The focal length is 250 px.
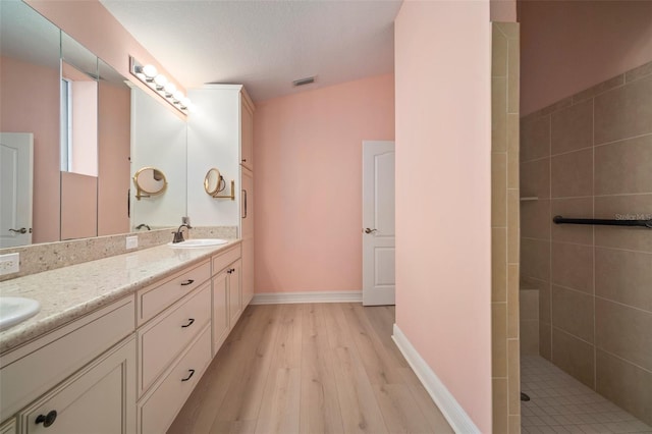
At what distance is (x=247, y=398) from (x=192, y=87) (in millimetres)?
2740

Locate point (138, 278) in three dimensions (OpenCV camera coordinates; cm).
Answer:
(-75, 25, 98)

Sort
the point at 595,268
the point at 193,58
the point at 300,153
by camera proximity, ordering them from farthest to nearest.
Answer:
the point at 300,153
the point at 193,58
the point at 595,268

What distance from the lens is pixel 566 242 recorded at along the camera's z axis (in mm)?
1637

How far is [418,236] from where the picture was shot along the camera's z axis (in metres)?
1.71

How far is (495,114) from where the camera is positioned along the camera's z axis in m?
1.00

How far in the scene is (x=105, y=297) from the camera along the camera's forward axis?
77cm

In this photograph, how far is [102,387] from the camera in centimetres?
79

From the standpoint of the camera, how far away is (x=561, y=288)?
166 centimetres

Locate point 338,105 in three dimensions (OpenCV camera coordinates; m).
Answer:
(0.17, -1.45, 3.19)

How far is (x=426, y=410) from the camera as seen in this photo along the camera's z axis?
4.57ft

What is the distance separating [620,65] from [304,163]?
8.66 feet

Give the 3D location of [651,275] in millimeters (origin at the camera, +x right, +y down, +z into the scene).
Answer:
(1628, 293, 1232)

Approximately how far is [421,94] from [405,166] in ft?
1.67

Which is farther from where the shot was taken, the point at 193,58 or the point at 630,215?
the point at 193,58

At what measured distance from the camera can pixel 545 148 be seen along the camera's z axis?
69.5 inches

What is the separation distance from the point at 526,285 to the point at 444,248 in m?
1.04

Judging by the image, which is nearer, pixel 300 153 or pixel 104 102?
pixel 104 102

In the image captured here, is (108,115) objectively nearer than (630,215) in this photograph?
No

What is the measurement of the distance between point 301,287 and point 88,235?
220 centimetres

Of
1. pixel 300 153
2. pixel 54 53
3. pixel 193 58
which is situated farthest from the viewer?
pixel 300 153

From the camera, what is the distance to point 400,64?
6.58ft

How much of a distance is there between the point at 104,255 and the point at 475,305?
2.01 meters
